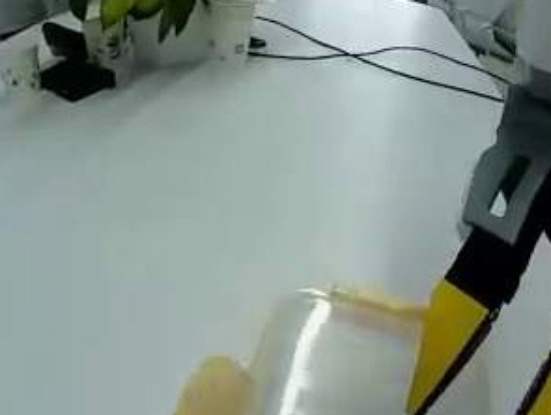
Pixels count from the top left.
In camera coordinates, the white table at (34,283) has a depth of 255 millimeters.
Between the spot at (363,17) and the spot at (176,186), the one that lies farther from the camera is the spot at (363,17).
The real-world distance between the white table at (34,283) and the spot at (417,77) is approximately 642 millimeters.
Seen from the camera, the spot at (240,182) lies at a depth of 358 millimeters.
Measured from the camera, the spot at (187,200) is 333 millimeters away.
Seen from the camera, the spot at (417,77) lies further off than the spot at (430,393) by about 526 millimeters.
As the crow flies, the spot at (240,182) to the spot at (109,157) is 142 millimeters.
